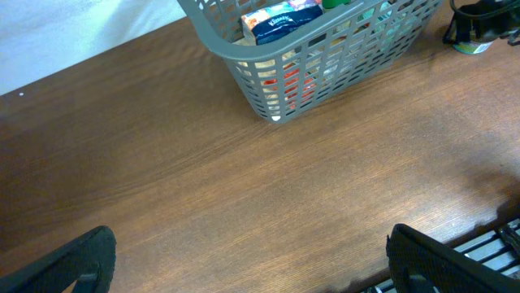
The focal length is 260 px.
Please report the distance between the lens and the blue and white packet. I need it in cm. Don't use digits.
Fifty-two centimetres.
